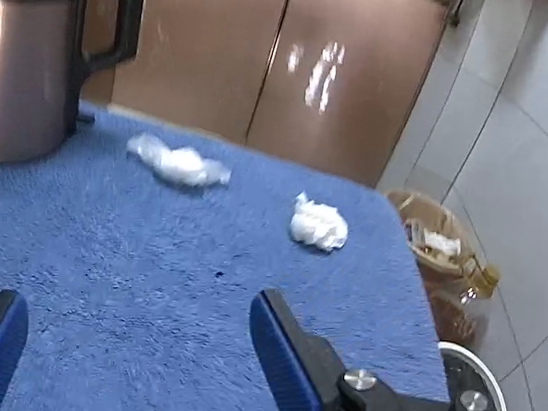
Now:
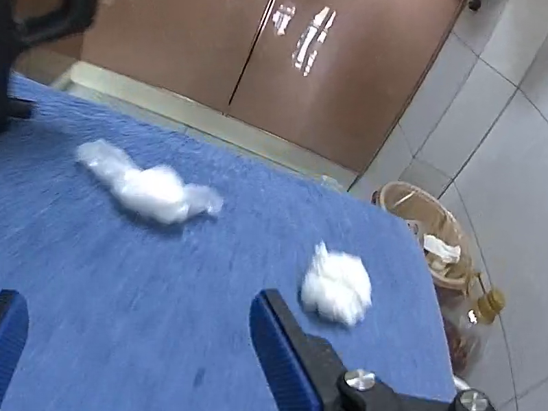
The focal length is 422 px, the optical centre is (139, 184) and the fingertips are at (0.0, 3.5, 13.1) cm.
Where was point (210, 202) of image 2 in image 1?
[222, 173]
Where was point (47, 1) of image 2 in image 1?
[104, 41]
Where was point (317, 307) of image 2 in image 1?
[301, 238]
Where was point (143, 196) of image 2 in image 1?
[174, 168]
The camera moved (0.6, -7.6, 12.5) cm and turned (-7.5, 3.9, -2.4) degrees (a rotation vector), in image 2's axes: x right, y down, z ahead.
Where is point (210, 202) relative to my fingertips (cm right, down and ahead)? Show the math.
Same point in image 1: (222, 173)
Lens distortion: small
Corrected for the turn = (222, 173) rotated by (7.5, -3.9, 2.4) degrees = (195, 121)
Shift in y = 121 - 202 = -81 px
Pixels from centre = 121 - 184 = -63 px
Depth = (focal length * move down - pixels from centre * move ahead) / shift = (422 * (-7.6) - (-63) * 12.5) / (-81) = (-3207.2 - (-787.5)) / (-81) = -2419.7 / (-81) = 29.9 cm
Right of the camera = (x - centre x) * depth / focal length = (210 - 139) * 29.9 / 422 = 5.0 cm
Down from the camera = (y - centre y) * depth / focal length = (202 - 184) * 29.9 / 422 = 1.3 cm
From the fingertips = (right, down, depth) - fingertips = (5.0, 1.3, 29.9) - (0.0, 3.5, 13.1) = (5.0, -2.2, 16.8) cm
Between the fingers? no
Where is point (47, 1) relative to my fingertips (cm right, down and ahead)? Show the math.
Same point in image 1: (104, 41)
Lens distortion: too large to triangulate
Estimated depth: about 27.1 cm
Right of the camera: about -6.4 cm
Down from the camera: about -12.8 cm
From the fingertips = (right, down, depth) - fingertips = (-6.4, -12.8, 27.1) - (0.0, 3.5, 13.1) = (-6.4, -16.3, 14.0) cm
Between the fingers? no
